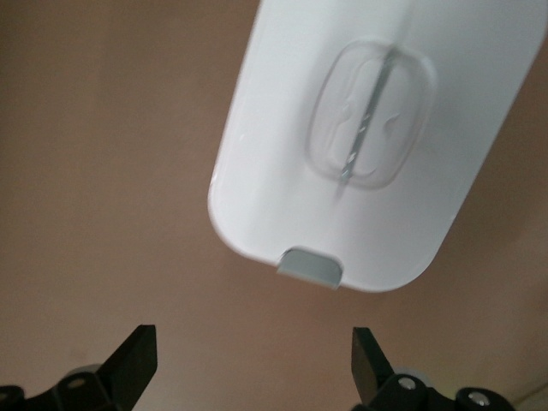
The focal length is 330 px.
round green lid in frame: 0.
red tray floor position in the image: Not in the image.
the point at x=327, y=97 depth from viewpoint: 11.8 in.
